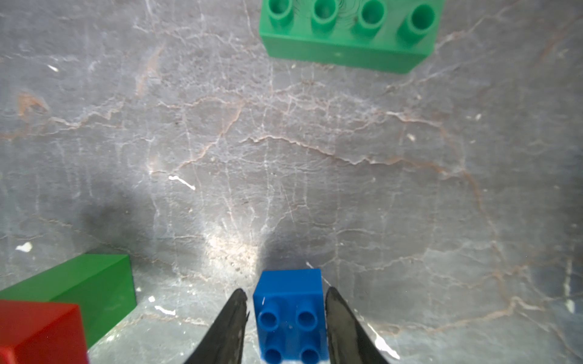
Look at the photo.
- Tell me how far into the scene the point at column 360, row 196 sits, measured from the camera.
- 100 millimeters.
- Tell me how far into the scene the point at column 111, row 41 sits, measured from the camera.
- 105 millimeters.
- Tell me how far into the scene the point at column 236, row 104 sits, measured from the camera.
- 101 millimeters.
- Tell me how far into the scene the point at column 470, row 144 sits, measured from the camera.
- 91 millimeters.
